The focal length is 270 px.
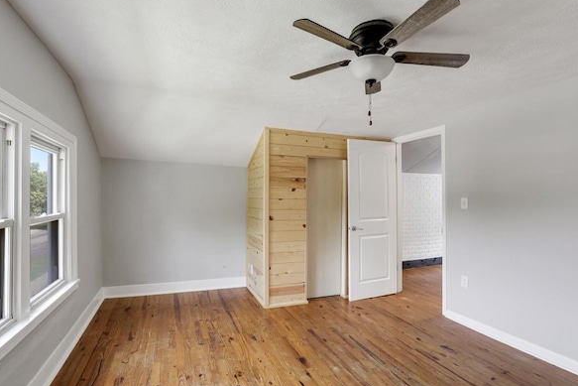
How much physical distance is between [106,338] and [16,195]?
156 centimetres

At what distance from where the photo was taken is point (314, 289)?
3.49m

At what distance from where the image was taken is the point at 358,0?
4.62 feet

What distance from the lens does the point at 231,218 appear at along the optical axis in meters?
3.91

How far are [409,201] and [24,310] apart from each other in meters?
5.32

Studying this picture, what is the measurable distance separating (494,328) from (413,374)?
1.16 meters

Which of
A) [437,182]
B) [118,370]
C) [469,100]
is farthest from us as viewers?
[437,182]

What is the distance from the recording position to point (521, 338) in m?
2.39

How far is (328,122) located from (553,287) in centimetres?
248

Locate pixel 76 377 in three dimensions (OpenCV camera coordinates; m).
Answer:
(-1.49, 1.29, 1.83)

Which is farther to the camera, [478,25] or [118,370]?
[118,370]

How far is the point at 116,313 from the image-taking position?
9.53 ft

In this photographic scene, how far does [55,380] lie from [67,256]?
0.91 m

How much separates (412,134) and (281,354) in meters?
2.90

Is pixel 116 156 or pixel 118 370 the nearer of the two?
pixel 118 370

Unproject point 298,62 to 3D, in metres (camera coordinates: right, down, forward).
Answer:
(0.07, -0.95, 2.00)

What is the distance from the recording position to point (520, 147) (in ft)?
8.04

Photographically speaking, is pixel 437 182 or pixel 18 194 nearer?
pixel 18 194

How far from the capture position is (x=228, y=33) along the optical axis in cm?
166

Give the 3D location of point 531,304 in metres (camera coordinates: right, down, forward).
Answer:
(2.02, 0.93, 2.34)

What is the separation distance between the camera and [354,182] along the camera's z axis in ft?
11.3

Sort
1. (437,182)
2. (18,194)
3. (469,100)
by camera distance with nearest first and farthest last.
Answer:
(18,194)
(469,100)
(437,182)

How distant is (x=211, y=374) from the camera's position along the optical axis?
192 centimetres
